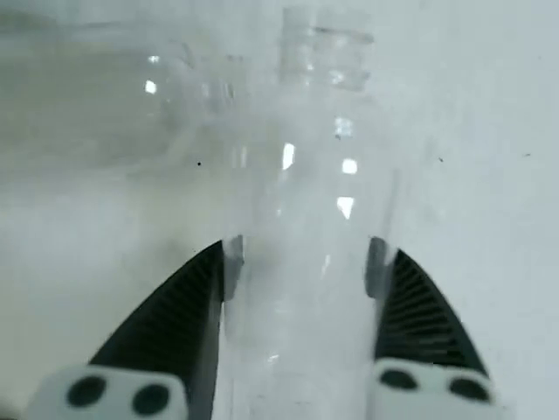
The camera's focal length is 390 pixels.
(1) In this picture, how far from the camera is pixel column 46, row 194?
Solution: I'd estimate 154 mm.
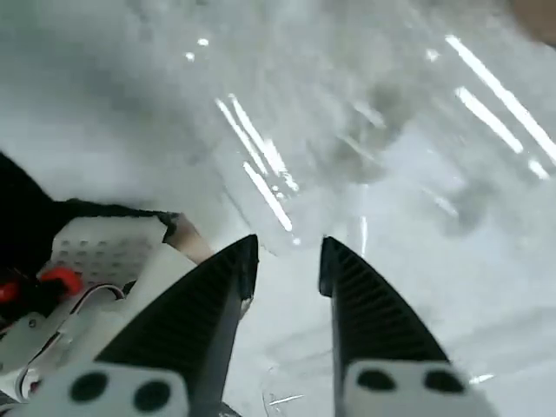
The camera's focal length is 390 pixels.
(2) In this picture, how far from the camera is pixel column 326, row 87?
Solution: I'd estimate 167 mm.
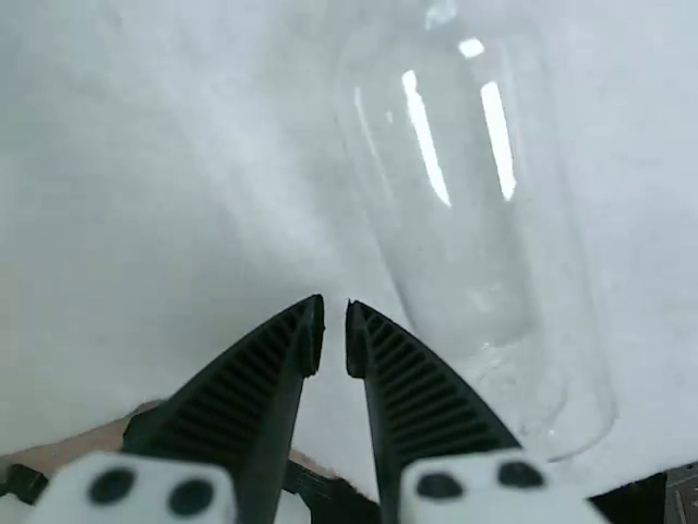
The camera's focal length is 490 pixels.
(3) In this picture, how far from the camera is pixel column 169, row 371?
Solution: I'd estimate 150 mm.
